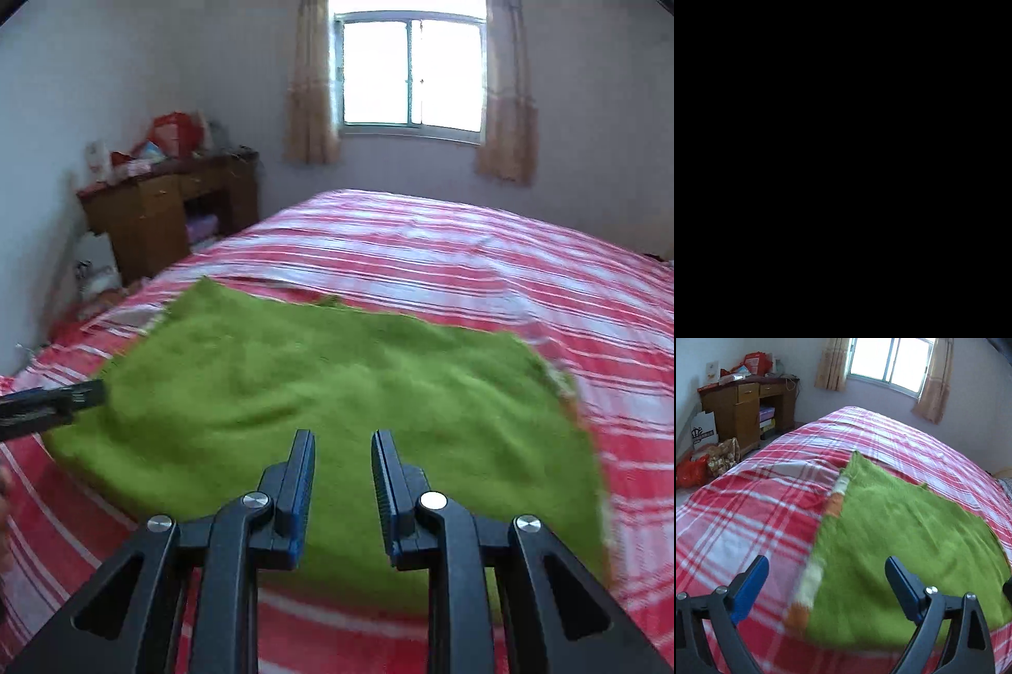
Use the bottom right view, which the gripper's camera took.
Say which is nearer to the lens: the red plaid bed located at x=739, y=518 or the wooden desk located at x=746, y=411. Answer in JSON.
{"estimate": "red plaid bed"}
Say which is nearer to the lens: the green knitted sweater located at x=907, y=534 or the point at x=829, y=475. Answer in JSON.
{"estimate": "green knitted sweater located at x=907, y=534"}
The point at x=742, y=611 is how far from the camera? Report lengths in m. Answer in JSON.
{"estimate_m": 0.057}
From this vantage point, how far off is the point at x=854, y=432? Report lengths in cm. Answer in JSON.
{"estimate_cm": 46.2}
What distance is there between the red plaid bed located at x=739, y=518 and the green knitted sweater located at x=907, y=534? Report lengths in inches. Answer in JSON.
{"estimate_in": 7.7}
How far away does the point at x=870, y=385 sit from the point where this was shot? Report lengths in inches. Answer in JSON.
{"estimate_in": 57.7}
